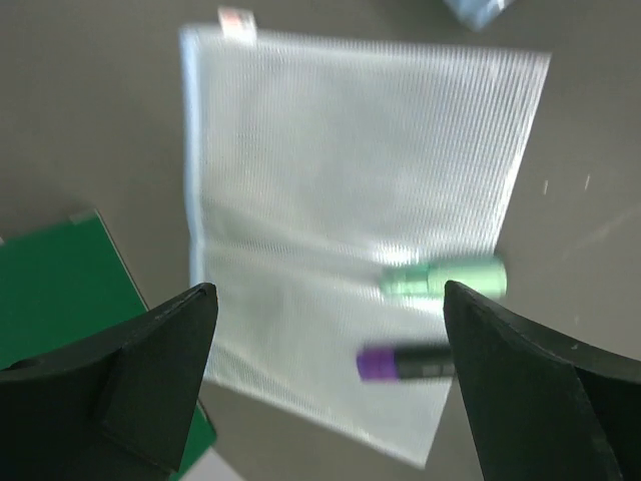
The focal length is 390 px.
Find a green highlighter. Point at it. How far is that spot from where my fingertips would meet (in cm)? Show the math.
Where the fingertips would meet: pixel (328, 291), depth ≈ 14.9 cm
Green highlighter: pixel (484, 275), depth ≈ 25.2 cm
Ahead = object depth - fingertip depth = 25.2 - 14.9 = 10.3 cm
Right of the fingertips ≈ 10.2 cm
Down from the fingertips ≈ 0.3 cm
Total distance = √(ahead² + right² + down²) = √(10.3² + 10.2² + 0.3²) = 14.5 cm
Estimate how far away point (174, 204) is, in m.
0.35
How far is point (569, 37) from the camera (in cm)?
20.5
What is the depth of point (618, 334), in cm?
24.8
